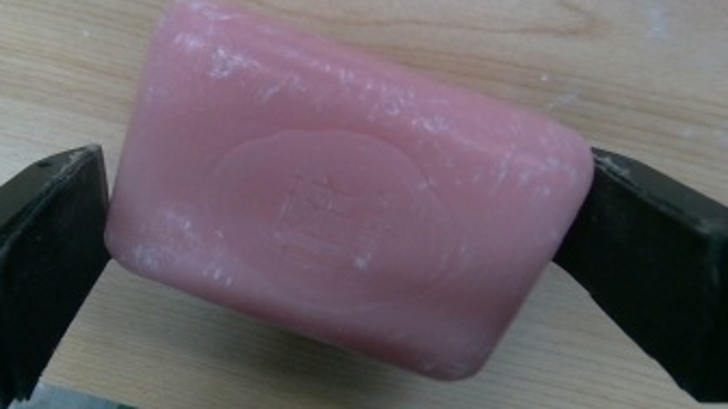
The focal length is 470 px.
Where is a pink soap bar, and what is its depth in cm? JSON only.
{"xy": [349, 198], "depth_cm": 7.0}
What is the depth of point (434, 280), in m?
0.073
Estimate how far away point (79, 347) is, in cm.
12.8
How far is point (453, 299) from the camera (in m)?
0.074
